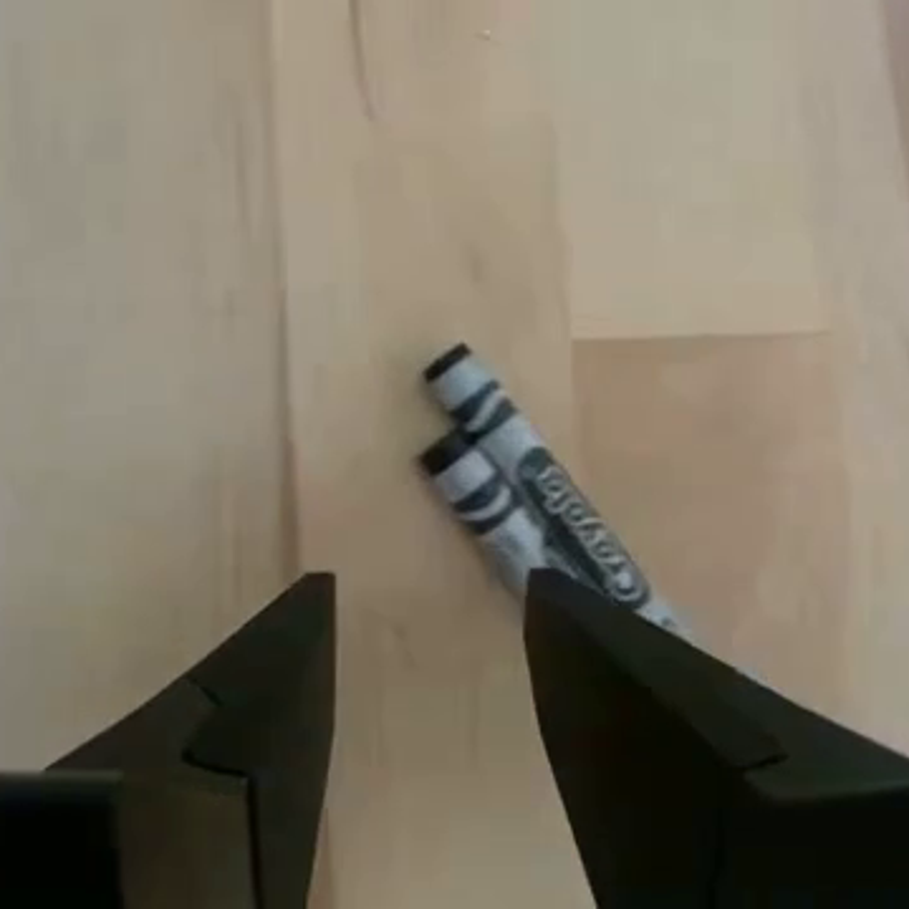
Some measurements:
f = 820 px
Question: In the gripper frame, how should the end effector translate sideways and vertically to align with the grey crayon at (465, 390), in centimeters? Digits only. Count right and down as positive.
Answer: 0.5, -2.2

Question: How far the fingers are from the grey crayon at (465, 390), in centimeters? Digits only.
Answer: 3.4

